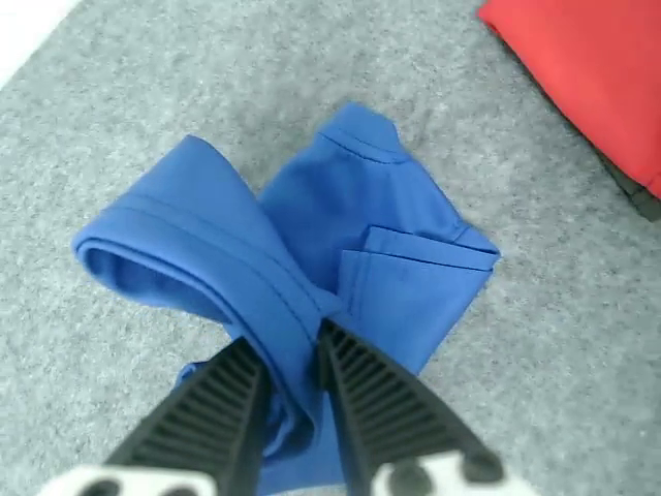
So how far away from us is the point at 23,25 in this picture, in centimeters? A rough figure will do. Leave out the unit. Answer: 34
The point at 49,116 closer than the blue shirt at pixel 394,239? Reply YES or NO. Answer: NO
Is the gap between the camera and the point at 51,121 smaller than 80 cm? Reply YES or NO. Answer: YES
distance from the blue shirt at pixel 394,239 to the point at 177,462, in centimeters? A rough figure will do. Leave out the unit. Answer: 20
